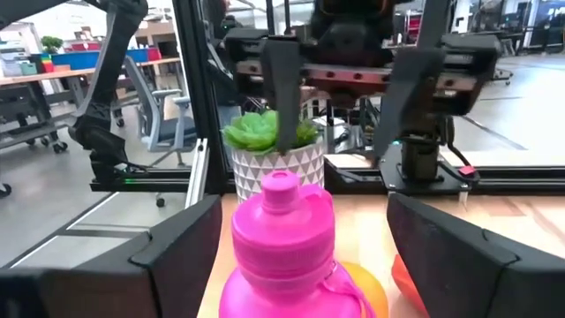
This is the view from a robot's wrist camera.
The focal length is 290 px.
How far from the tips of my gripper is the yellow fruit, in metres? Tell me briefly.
Approximately 0.17m.
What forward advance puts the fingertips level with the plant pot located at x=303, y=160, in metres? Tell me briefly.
Approx. 0.24m.
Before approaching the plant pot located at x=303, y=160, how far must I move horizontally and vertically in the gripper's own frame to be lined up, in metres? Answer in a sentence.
It's 0.02m to the right and 0.08m down in the gripper's frame.
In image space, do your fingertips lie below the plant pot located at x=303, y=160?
Yes.
